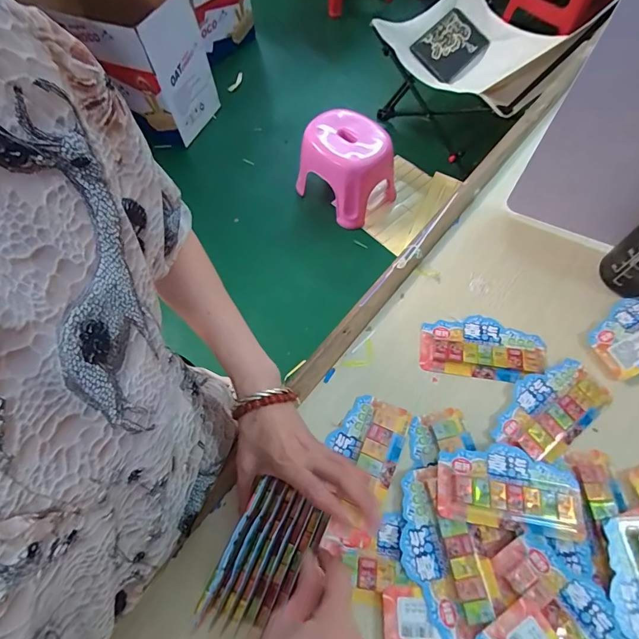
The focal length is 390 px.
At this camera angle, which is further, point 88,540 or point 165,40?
point 165,40

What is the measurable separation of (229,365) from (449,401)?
0.819ft

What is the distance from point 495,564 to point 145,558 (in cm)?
31.1

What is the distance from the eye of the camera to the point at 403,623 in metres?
0.352

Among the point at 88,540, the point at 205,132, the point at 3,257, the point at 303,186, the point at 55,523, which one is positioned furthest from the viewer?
the point at 205,132

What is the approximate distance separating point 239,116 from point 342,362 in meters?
1.651

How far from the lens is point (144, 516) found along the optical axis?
0.289 m

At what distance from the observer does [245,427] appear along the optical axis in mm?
373

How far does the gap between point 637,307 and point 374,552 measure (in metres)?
0.427

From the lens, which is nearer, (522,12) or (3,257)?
(3,257)

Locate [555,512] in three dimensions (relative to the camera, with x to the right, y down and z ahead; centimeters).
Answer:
(23.1, 18.9, 38.5)

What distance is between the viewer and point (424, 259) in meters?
0.529

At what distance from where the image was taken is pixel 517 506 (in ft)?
1.255

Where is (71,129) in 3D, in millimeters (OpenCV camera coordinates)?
(-126, -96, 199)

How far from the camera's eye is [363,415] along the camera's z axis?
0.445 meters

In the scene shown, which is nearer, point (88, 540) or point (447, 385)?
point (88, 540)

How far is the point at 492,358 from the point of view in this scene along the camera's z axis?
1.514 ft

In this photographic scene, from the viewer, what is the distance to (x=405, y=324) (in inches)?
19.35

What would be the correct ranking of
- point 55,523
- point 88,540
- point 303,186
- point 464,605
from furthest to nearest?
point 303,186 > point 464,605 > point 88,540 > point 55,523

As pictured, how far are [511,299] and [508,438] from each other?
0.179 metres

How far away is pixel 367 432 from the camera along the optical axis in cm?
43.1

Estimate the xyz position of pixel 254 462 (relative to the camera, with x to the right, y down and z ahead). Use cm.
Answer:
(-6.0, 13.2, 36.2)

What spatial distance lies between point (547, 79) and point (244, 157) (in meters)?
1.031
